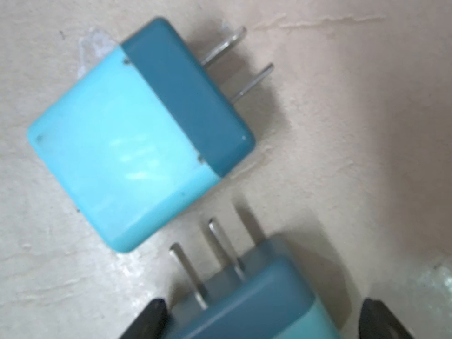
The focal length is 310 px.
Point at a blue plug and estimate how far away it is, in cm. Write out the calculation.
Position in the image: (143, 136)
Edges: (109, 53), (213, 185)
Apparent size = sqrt((213 - 109)^2 + (185 - 53)^2) = 168 px
Physical size ≈ 3.9 cm
Distance from the camera = focal length * physical size / apparent size = 310 * 3.9 / 168 = 7.2 cm
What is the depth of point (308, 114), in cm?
10.6
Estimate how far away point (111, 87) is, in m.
0.076
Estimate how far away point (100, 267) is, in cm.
10.2
